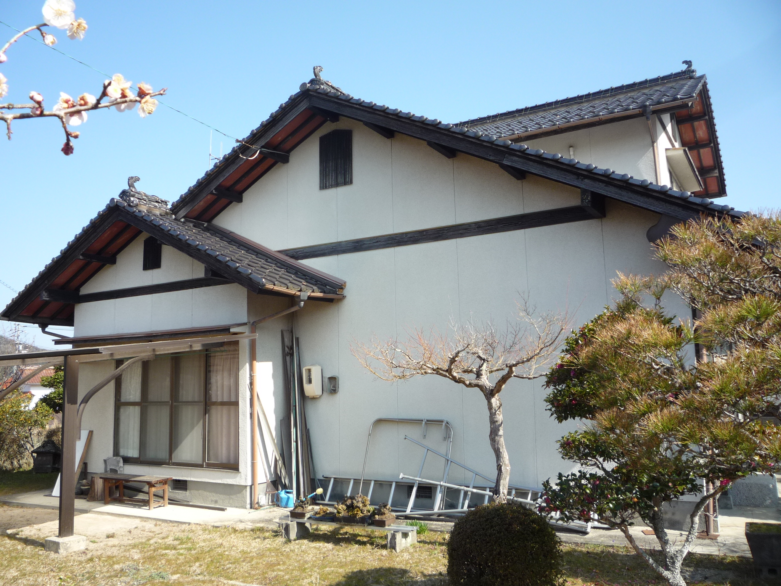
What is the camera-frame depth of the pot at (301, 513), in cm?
765.8
